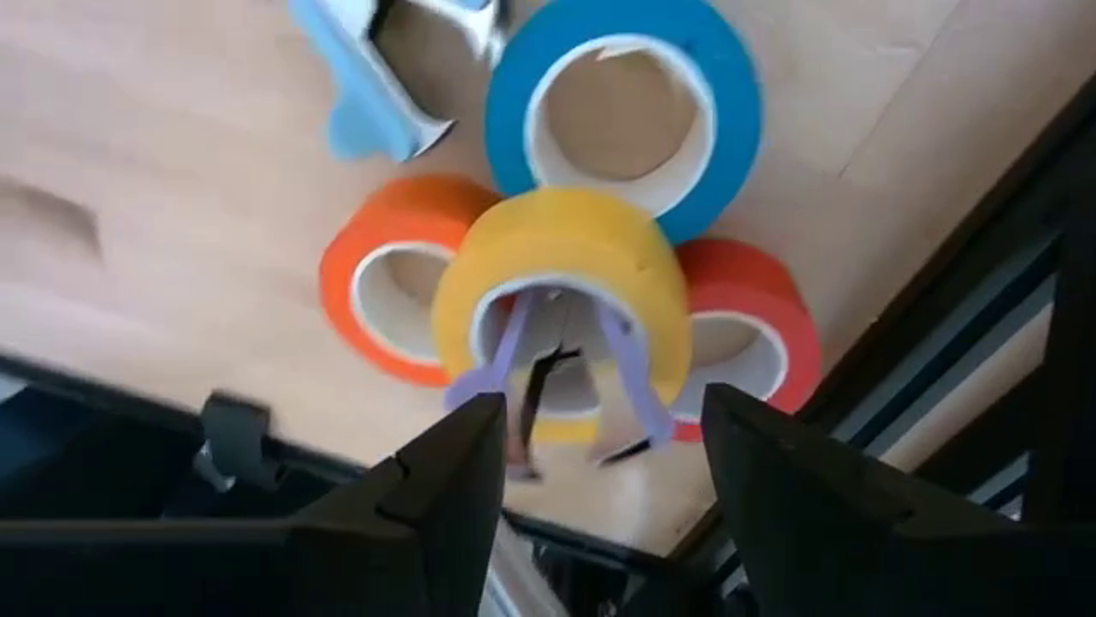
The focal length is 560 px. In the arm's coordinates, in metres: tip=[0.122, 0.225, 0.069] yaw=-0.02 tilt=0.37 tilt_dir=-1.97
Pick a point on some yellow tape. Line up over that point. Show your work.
Yellow tape: pixel (562, 309)
Where the gripper would land: (607, 369)
Gap right in the picture ≈ -0.011 m
Gap up in the picture ≈ 0.004 m
Picture right, in the arm's axes = (cos(yaw), sin(yaw)) = (cos(-0.02), sin(-0.02)) = (1.000, -0.020)
Picture up, in the arm's axes = (-sin(yaw), cos(yaw)) = (0.020, 1.000)
Move = gap right × picture right + gap up × picture up = -0.011 × (1.000, -0.020) + 0.004 × (0.020, 1.000) = (-0.011, 0.004) m
New position = tip + move = (0.122, 0.225) + (-0.011, 0.004) = (0.111, 0.229) m
Length of the move = √((-0.011)² + 0.004²) = 0.012 m
Lined up before moving (within 0.02 m)? 0.012 < 0.02, so yes
